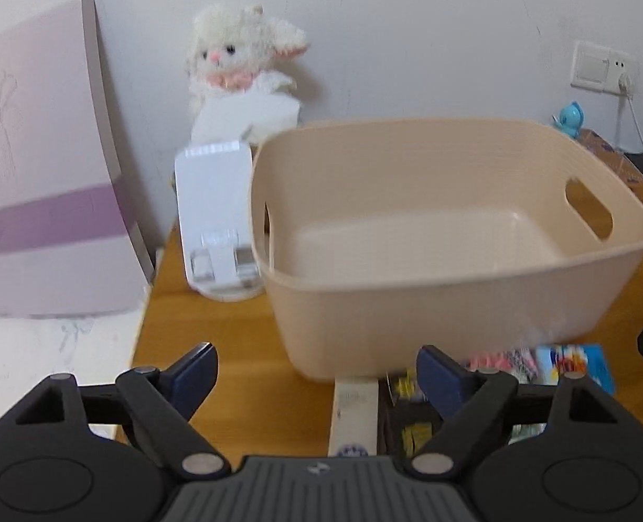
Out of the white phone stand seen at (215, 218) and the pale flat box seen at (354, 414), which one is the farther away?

the white phone stand

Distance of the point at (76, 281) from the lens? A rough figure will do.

62cm

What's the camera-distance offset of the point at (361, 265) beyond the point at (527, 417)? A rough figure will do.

28cm

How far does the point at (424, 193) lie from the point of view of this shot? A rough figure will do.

39cm

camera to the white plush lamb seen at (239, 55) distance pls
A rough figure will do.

42cm

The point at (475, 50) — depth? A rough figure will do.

53cm

